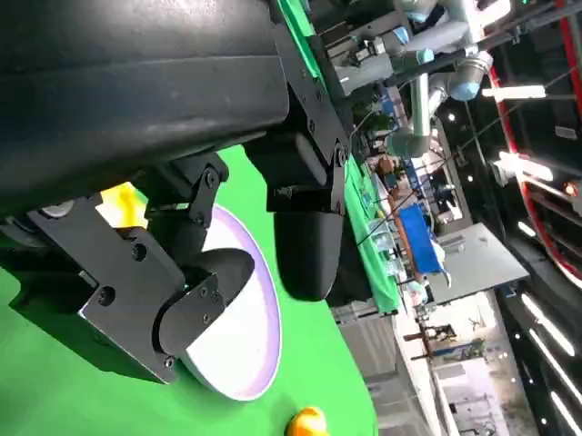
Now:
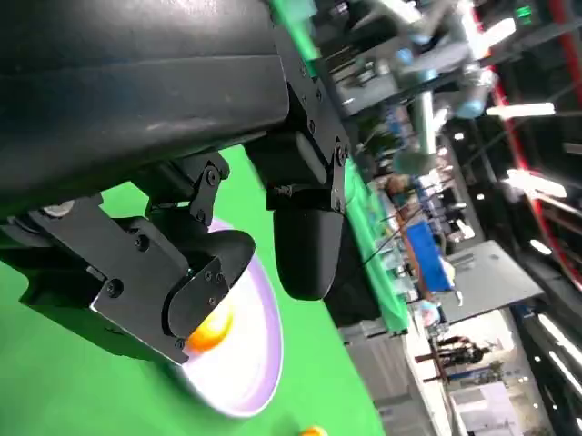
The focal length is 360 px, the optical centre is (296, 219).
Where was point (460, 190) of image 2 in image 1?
[450, 171]
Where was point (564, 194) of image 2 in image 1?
[550, 177]
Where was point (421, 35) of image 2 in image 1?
[419, 13]
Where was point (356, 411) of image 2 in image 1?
[348, 391]
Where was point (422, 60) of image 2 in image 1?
[419, 39]
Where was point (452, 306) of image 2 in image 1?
[440, 287]
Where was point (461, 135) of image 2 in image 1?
[454, 117]
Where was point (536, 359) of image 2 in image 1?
[517, 336]
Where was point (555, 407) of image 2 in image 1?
[531, 381]
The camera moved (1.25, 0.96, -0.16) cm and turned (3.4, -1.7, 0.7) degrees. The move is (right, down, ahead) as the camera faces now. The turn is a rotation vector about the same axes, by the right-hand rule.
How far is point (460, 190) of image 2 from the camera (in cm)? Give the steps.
Same point in image 1: (450, 171)
Lens distortion: small
Without the rotation = (450, 171) rotated by (-3.4, 1.7, -0.7) degrees = (461, 190)
Disparity in x = 461 − 460 = 1 px, too small to triangulate
Depth by eye ≈ 557.1 cm
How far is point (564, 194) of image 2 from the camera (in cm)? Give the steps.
Same point in image 1: (550, 177)
Lens distortion: small
Without the rotation = (550, 177) rotated by (-3.4, 1.7, -0.7) degrees = (564, 195)
Disparity in y = 195 − 194 = 1 px, too small to triangulate
Depth by eye ≈ 467.5 cm
